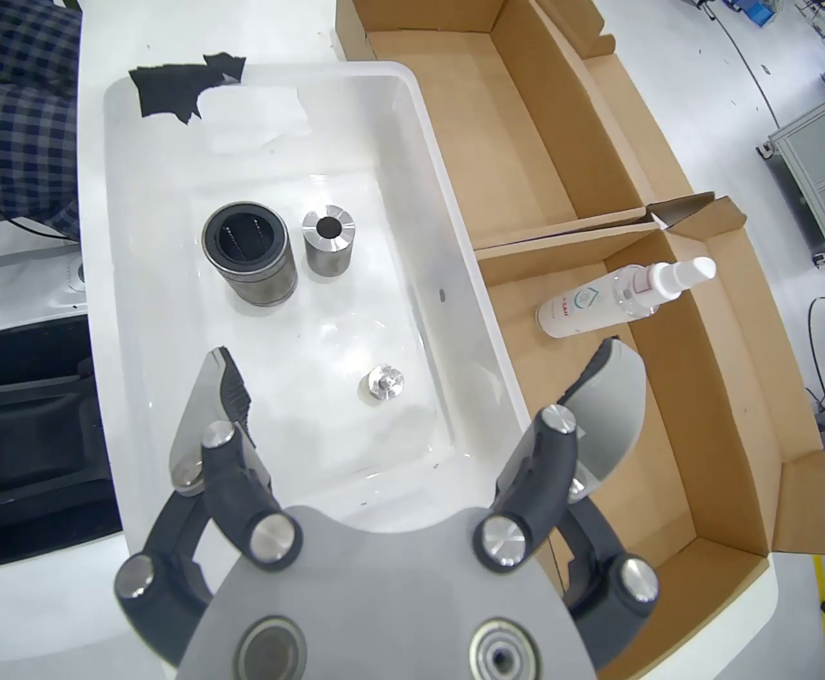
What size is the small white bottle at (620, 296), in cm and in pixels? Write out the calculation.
Real size: about 13.9 cm
Edge pixels: (538, 324), (715, 265)
Size in pixels = sqrt((715 - 538)^2 + (324 - 265)^2) = 187 px
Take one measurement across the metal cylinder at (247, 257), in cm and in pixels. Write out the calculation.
Real size: about 4.9 cm
Edge pixels: (224, 277), (286, 226)
Size in pixels = sqrt((286 - 224)^2 + (277 - 226)^2) = 80 px
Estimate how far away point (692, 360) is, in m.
0.270
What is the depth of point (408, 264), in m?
0.280
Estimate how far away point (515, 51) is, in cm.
35.2
